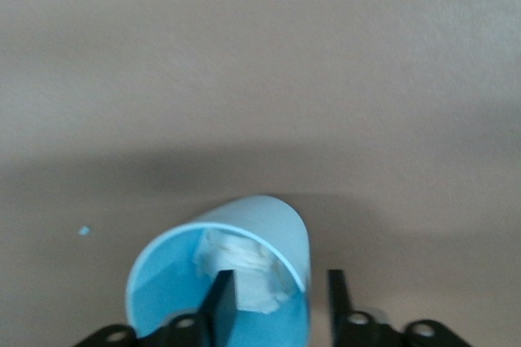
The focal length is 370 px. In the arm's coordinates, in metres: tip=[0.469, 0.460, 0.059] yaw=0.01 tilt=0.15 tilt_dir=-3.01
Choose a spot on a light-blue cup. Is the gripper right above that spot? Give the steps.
Light-blue cup: pixel (268, 343)
Where the gripper would land: (288, 269)
Error right in the picture ≈ -0.005 m
Error up in the picture ≈ -0.026 m
Picture right, in the arm's axes = (cos(yaw), sin(yaw)) = (cos(0.01), sin(0.01)) = (1.000, 0.010)
Picture up, in the arm's axes = (-sin(yaw), cos(yaw)) = (-0.010, 1.000)
Move = error right × picture right + error up × picture up = -0.005 × (1.000, 0.010) + (-0.026) × (-0.010, 1.000) = (-0.005, -0.026) m
Target = tip + move = (0.469, 0.460) + (-0.005, -0.026) = (0.464, 0.434) m
Distance to move = √((-0.005)² + (-0.026)²) = 0.026 m
Lined up (within 0.02 m)? 0.026 ≥ 0.02, so no
